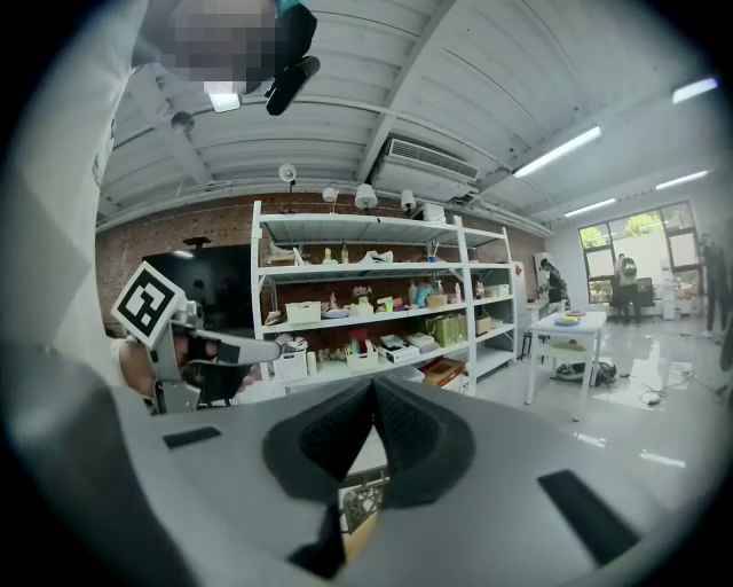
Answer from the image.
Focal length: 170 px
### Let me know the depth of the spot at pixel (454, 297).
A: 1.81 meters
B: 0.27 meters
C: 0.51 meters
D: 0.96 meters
A

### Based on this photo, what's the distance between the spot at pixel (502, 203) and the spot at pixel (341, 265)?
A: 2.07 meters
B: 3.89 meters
B

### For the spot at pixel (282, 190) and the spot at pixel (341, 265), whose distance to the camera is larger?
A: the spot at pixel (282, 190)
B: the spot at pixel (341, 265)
A

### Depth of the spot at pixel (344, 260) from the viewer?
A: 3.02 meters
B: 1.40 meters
B

